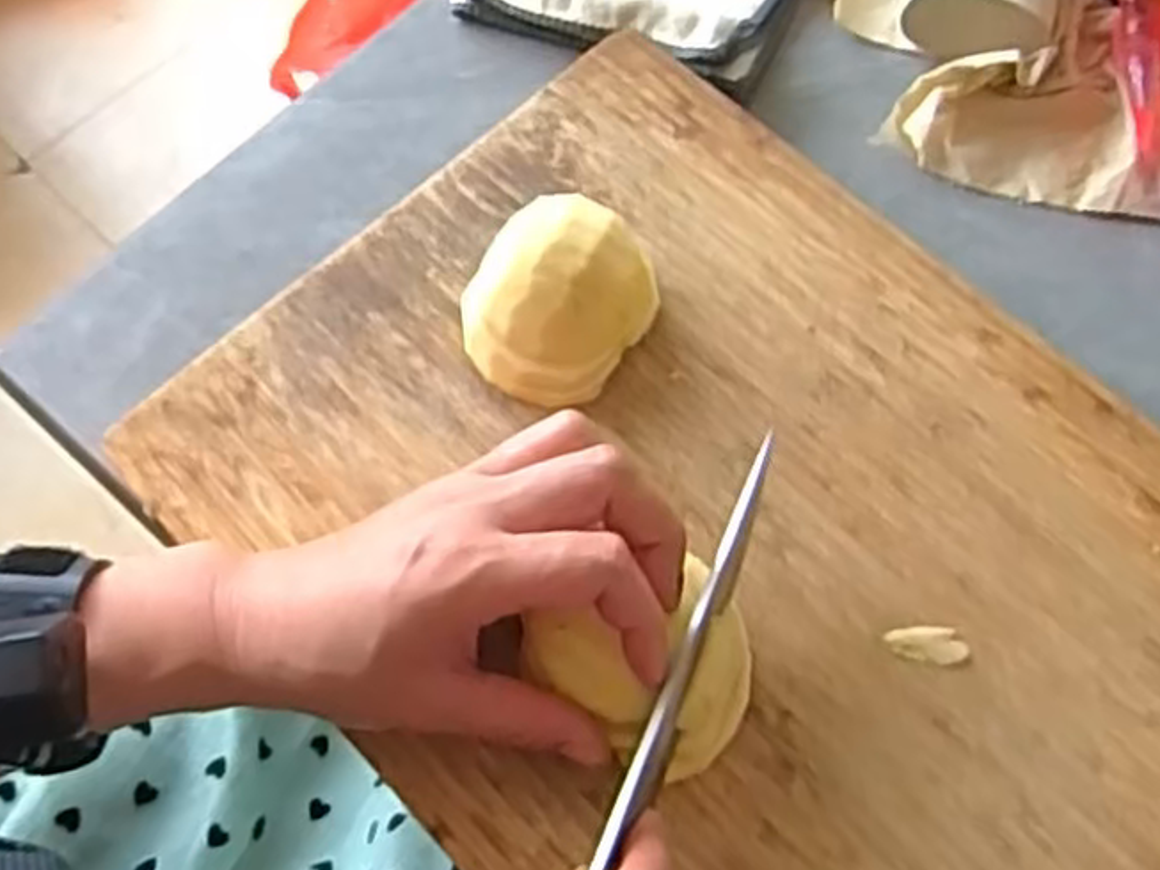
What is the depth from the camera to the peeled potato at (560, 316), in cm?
43.4
